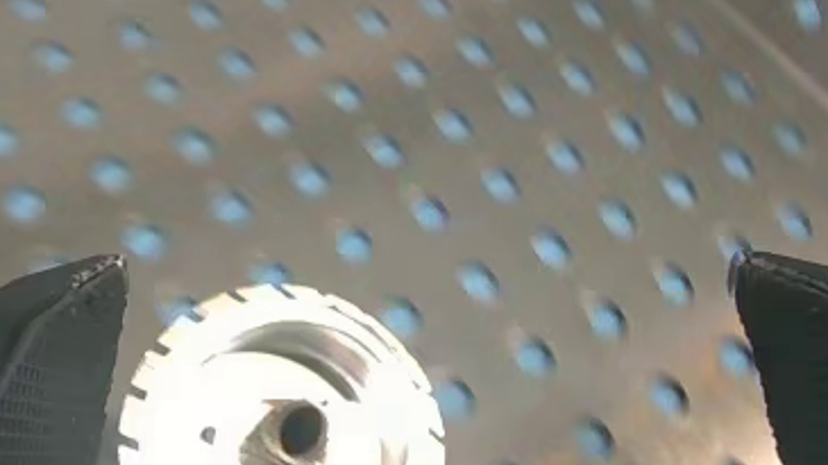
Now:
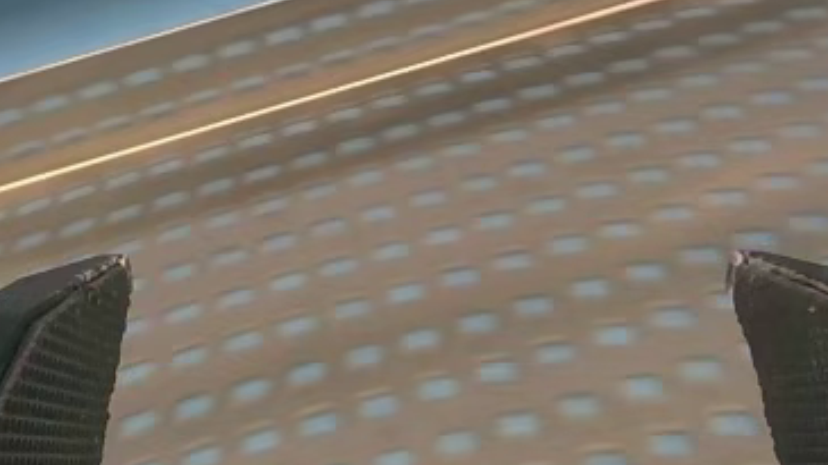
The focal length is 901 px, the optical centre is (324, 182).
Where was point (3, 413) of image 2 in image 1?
on the gripper
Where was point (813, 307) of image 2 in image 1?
on the gripper
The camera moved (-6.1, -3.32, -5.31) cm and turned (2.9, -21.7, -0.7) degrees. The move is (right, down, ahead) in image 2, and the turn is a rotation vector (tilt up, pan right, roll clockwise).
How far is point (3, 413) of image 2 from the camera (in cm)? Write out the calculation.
In image 1: it moves with the camera, so can't triangulate
Estimated depth: about 6.8 cm
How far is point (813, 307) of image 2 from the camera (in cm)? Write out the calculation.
In image 1: it moves with the camera, so can't triangulate
Estimated depth: about 8.6 cm
